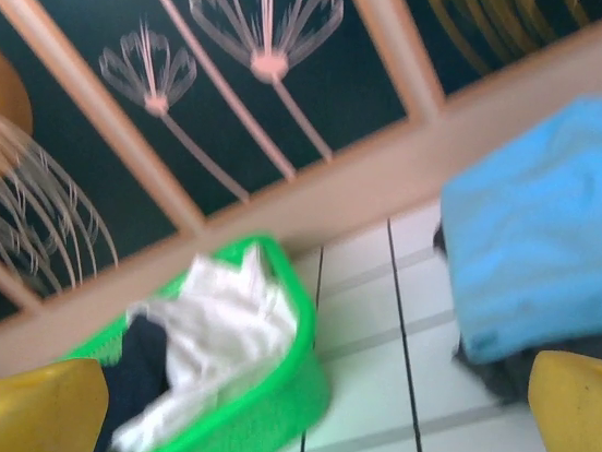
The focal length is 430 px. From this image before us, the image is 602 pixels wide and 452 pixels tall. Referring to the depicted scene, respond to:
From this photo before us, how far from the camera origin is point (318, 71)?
1.605 feet

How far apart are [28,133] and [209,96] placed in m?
0.255

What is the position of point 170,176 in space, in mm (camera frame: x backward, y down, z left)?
(-577, -67, 174)

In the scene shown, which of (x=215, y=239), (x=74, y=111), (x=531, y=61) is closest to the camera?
(x=531, y=61)

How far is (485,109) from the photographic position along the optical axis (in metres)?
0.491

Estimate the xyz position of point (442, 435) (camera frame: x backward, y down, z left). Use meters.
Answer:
(-0.307, 0.149, -0.101)

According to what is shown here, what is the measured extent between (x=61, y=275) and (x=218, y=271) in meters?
0.336

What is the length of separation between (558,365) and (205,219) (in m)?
0.558

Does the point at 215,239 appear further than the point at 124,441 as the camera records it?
Yes

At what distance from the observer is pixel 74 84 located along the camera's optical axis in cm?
52.3

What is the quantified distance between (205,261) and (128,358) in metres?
0.134

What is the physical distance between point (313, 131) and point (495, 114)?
214 millimetres

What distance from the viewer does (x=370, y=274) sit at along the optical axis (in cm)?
50.0

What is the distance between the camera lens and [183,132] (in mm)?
543

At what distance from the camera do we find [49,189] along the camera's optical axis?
0.605 metres

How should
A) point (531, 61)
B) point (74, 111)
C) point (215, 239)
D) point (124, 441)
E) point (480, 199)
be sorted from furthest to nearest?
point (215, 239) > point (74, 111) > point (531, 61) > point (480, 199) > point (124, 441)

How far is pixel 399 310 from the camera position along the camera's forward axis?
1.411ft

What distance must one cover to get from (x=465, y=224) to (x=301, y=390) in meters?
0.204

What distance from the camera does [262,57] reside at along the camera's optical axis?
487mm

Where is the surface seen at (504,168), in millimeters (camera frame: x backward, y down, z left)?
(-407, -55, -194)

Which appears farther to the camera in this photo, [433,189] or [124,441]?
[433,189]

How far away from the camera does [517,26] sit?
1.462ft
